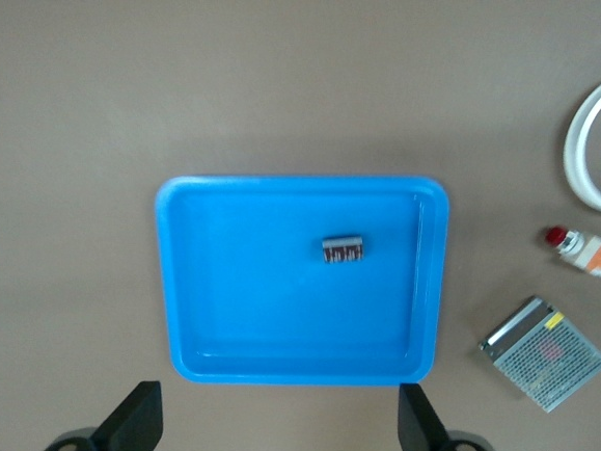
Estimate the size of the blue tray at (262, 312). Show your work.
Actual size ~ 33.3 cm
Edges: (163, 281), (440, 281)
Size in the image = 440 - 163 = 277 px
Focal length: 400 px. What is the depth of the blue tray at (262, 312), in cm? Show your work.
Depth = focal length * actual size / size in the image = 400 * 33.3 / 277 = 48.1 cm
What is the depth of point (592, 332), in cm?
52.9
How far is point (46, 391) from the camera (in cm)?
56.2
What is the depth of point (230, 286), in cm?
51.5
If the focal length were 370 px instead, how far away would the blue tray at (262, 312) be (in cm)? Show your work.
Depth = focal length * actual size / size in the image = 370 * 33.3 / 277 = 44.5 cm
